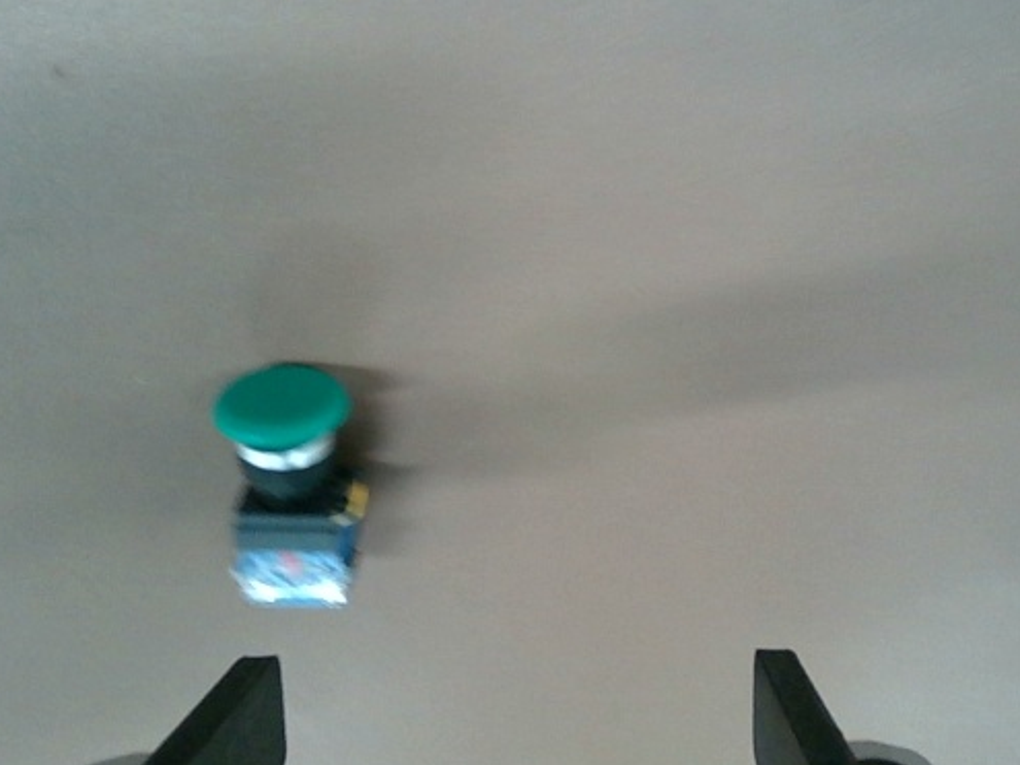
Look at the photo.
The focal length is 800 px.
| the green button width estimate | 0.04 metres |
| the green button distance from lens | 0.24 metres |
